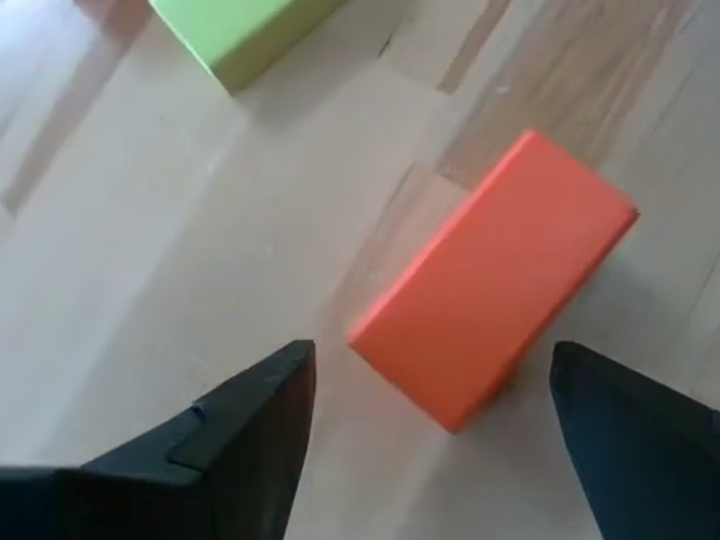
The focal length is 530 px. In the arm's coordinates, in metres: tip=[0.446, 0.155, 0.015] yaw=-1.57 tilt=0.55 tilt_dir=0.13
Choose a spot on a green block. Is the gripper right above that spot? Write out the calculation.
Green block: pixel (255, 18)
Spot straight below the gripper: (443, 368)
Gap right in the picture ≈ -0.046 m
Gap up in the picture ≈ 0.089 m
Picture right, in the arm's axes = (cos(yaw), sin(yaw)) = (cos(-1.57), sin(-1.57)) = (0.001, -1.000)
Picture up, in the arm's axes = (-sin(yaw), cos(yaw)) = (1.000, 0.001)
Move = gap right × picture right + gap up × picture up = -0.046 × (0.001, -1.000) + 0.089 × (1.000, 0.001) = (0.089, 0.046) m
Goal = tip + move = (0.446, 0.155) + (0.089, 0.046) = (0.535, 0.201) m
Distance to move = √(0.089² + 0.046²) = 0.100 m
Lined up (within 0.02 m)? 0.100 ≥ 0.02, so no
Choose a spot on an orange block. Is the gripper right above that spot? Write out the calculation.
Orange block: pixel (494, 278)
Spot straight below the gripper: (443, 368)
Gap right in the picture ≈ 0.010 m
Gap up in the picture ≈ 0.017 m
Picture right, in the arm's axes = (cos(yaw), sin(yaw)) = (cos(-1.57), sin(-1.57)) = (0.001, -1.000)
Picture up, in the arm's axes = (-sin(yaw), cos(yaw)) = (1.000, 0.001)
Move = gap right × picture right + gap up × picture up = 0.010 × (0.001, -1.000) + 0.017 × (1.000, 0.001) = (0.017, -0.010) m
Goal = tip + move = (0.446, 0.155) + (0.017, -0.010) = (0.463, 0.145) m
Distance to move = √(0.017² + (-0.010)²) = 0.01972 m
Lined up (within 0.02 m)? 0.01972 < 0.02, so yes
